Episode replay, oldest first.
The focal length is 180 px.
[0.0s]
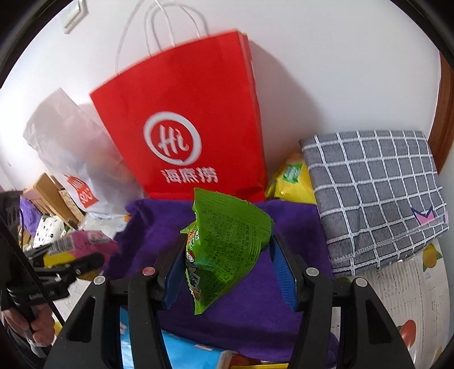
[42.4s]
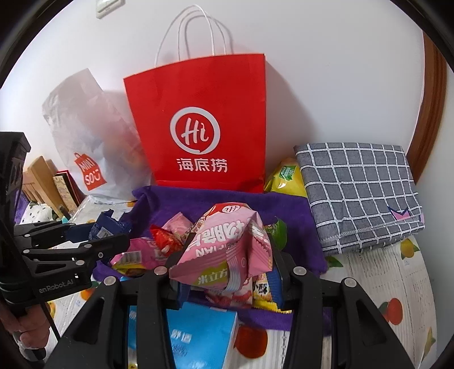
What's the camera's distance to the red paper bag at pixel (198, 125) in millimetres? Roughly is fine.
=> 255 millimeters
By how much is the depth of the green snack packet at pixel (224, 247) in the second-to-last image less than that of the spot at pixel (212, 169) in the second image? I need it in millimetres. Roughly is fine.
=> 221 millimeters
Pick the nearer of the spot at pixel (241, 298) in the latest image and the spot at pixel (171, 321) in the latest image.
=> The spot at pixel (171, 321) in the latest image
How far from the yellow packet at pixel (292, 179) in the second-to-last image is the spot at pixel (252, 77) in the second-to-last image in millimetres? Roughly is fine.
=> 168 millimeters
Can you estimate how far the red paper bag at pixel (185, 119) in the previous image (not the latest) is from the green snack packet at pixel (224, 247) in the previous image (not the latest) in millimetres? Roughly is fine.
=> 164 millimeters
